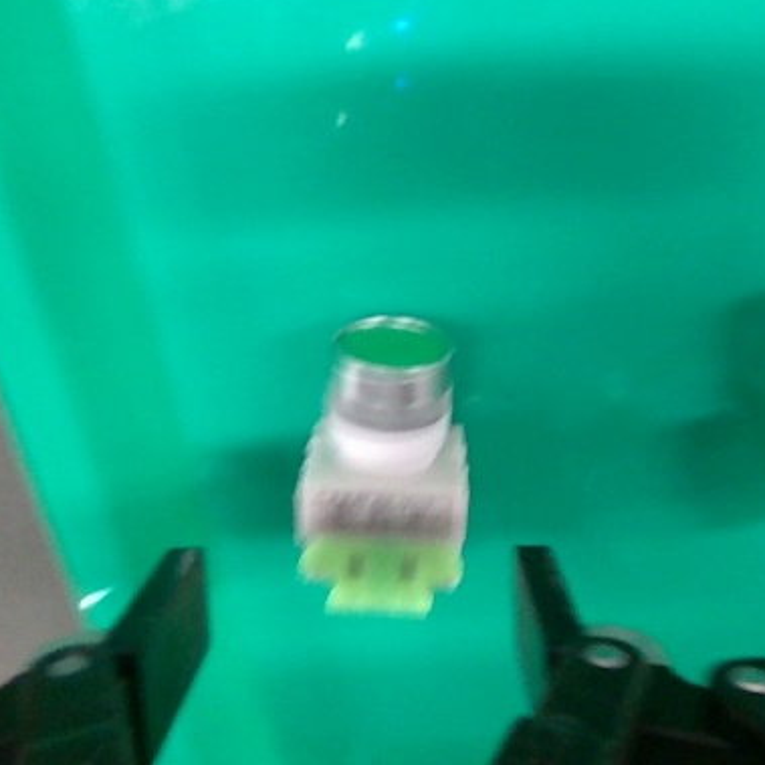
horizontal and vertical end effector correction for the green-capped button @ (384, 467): 5 millimeters right, 29 millimeters up
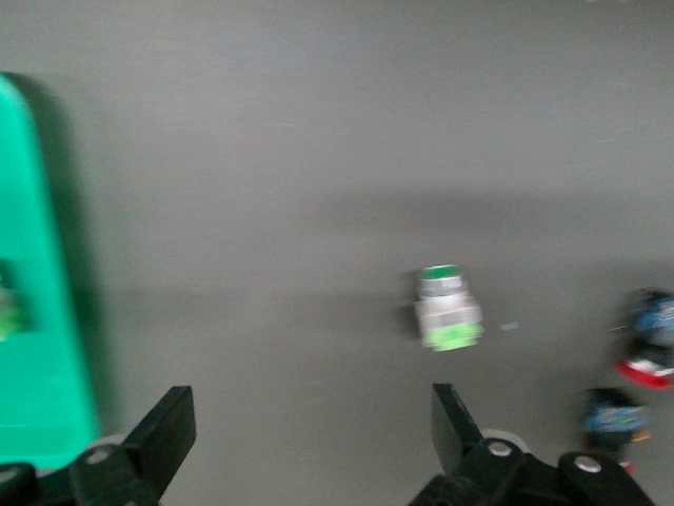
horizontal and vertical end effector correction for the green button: 94 millimeters right, 8 millimeters up
